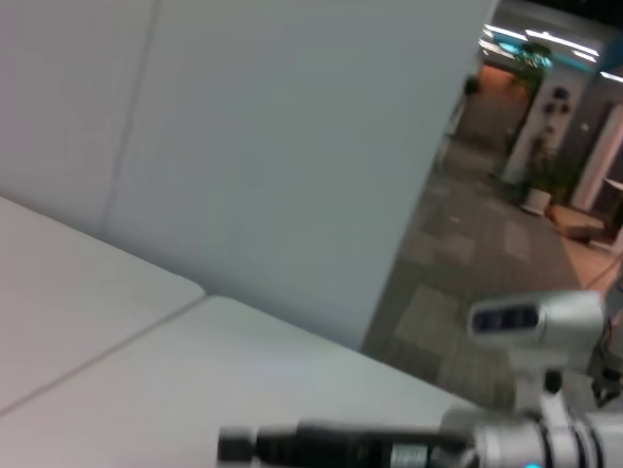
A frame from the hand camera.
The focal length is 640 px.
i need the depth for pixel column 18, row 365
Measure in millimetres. About 548 millimeters
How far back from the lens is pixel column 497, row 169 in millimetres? About 5330 millimeters
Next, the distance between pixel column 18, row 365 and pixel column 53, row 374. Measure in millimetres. About 29 millimeters
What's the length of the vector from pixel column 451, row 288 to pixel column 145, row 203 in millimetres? About 2589 millimeters
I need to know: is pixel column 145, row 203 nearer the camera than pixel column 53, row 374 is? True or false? False
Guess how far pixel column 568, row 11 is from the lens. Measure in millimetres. About 4958 millimeters
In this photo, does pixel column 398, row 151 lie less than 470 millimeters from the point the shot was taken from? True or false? False
